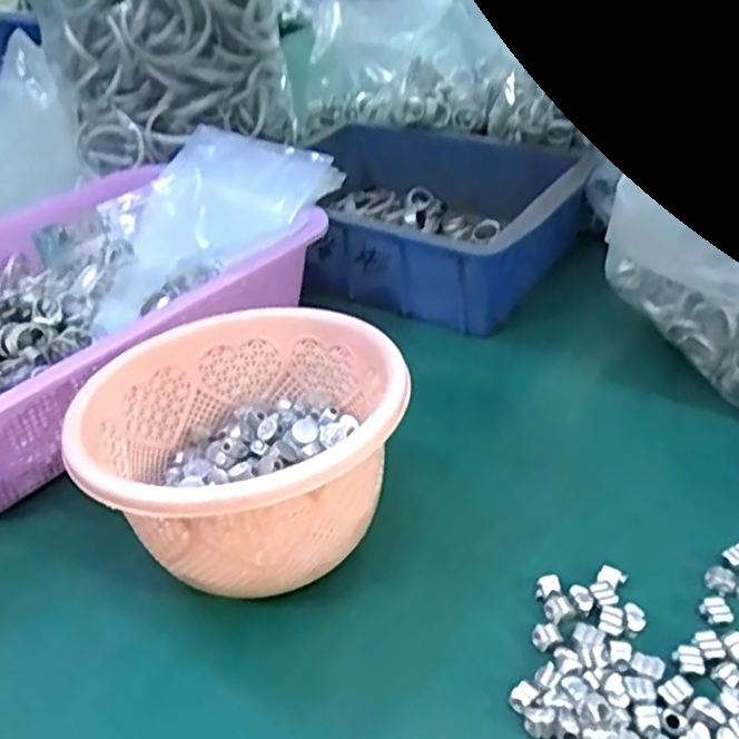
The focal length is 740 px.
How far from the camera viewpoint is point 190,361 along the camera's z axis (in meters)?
0.393

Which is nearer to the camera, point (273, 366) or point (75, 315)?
point (273, 366)

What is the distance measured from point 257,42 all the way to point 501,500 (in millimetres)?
468

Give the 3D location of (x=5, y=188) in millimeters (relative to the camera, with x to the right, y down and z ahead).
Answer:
(-326, -162, 666)

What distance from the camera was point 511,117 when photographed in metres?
0.586

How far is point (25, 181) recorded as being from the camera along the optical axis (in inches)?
27.12

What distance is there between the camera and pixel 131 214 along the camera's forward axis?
0.588 meters

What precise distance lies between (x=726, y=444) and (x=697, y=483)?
3.8 centimetres

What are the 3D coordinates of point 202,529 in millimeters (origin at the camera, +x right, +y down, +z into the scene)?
(-66, 63, 293)

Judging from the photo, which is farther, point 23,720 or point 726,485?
point 726,485

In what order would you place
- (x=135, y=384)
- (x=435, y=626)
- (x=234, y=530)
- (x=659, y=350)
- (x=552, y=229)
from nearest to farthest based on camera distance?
(x=234, y=530), (x=435, y=626), (x=135, y=384), (x=659, y=350), (x=552, y=229)

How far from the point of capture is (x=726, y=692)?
285 mm

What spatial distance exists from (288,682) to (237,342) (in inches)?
6.75

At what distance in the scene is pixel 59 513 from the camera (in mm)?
404

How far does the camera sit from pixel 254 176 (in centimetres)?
54.8

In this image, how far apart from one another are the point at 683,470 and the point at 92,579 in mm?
307

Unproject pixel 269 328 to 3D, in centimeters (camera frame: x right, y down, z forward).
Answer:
(-5.3, -2.2, 39.5)

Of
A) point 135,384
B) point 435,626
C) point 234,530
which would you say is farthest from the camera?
point 135,384

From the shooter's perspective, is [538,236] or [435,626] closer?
[435,626]

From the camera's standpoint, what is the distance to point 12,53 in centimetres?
85.7

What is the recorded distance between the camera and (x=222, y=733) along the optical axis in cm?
30.7

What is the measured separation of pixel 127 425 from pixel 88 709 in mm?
127

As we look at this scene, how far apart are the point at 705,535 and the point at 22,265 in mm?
482
